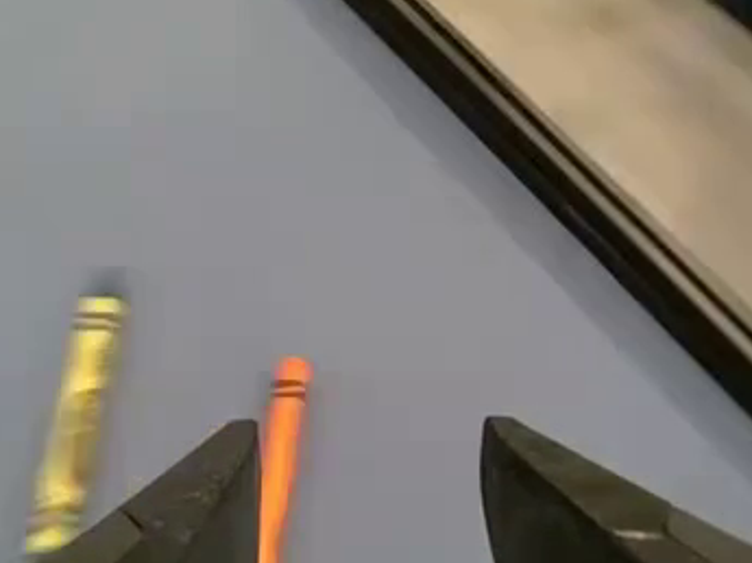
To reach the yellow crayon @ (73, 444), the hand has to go left.
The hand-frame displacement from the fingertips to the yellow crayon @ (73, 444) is 7.7 cm to the left, 4.2 cm down and 8.3 cm forward.
